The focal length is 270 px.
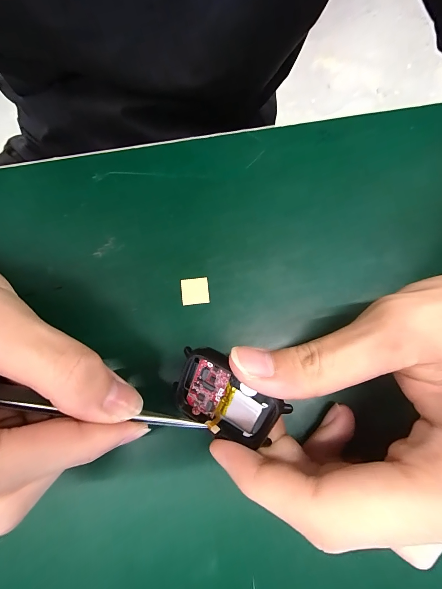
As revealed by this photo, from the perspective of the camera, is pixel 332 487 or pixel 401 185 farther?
pixel 401 185

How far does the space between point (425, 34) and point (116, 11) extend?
1847 mm

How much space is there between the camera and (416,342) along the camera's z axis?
9.0 cm

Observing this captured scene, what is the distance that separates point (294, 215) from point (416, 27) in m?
1.949

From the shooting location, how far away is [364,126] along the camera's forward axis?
18.5 cm

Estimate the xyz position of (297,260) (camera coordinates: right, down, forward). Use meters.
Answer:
(0.046, -0.020, 0.160)

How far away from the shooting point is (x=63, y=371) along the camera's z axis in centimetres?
9.4

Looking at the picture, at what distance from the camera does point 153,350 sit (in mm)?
146

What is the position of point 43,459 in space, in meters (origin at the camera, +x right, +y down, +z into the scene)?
(-0.058, 0.053, 0.087)

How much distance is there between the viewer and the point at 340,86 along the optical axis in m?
1.202

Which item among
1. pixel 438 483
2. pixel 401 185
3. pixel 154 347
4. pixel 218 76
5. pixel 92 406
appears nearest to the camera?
pixel 438 483

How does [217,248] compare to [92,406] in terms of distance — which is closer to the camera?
[92,406]

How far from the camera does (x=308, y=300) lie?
0.153m

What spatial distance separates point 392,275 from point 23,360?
18.1cm

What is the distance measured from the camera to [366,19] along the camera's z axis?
1.382 metres

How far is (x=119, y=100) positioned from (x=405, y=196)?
0.915 ft

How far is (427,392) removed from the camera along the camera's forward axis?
88 millimetres

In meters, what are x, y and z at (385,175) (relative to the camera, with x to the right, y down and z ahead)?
(0.109, -0.078, 0.177)

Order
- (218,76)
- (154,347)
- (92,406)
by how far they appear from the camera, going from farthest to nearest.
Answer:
(218,76)
(154,347)
(92,406)

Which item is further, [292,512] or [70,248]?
[70,248]

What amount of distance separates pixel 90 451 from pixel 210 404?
0.049 metres

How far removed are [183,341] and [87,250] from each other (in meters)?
0.083

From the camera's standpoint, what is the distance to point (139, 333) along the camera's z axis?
14.9cm
